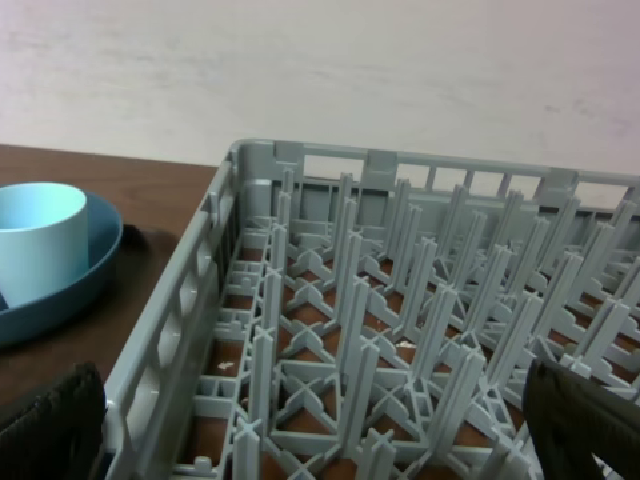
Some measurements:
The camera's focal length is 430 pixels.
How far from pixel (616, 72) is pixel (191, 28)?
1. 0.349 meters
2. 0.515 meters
2

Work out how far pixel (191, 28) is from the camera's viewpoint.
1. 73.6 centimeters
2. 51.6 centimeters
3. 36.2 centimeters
2

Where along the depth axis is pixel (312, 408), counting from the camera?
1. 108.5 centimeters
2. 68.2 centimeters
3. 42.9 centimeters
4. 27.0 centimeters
4

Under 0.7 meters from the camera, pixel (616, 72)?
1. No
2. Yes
2

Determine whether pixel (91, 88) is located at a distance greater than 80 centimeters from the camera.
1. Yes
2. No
2

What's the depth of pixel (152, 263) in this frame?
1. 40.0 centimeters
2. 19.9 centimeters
1

